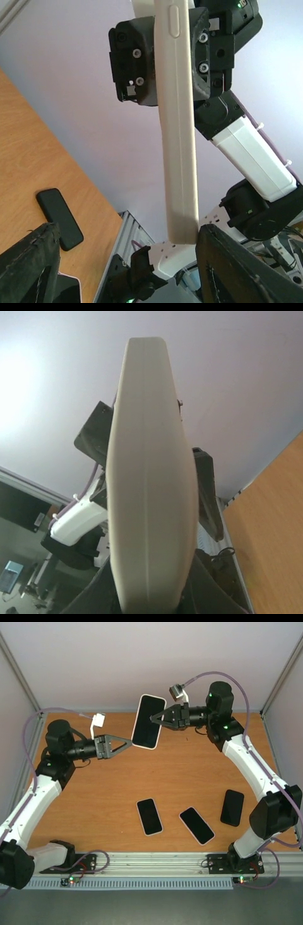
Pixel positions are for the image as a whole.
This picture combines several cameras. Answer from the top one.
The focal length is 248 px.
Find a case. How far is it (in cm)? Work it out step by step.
Position in the image: (180, 138)
Opposite edges: (160, 122), (193, 121)
Apparent size = √((193 − 160)² + (122 − 121)²) = 33 px
Real size ≈ 1.2 cm
Depth = focal length × real size ÷ apparent size = 248 × 1.2 ÷ 33 = 9.0 cm
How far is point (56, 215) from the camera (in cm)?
57.3
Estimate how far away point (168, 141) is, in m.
0.09
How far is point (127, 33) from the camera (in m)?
0.20
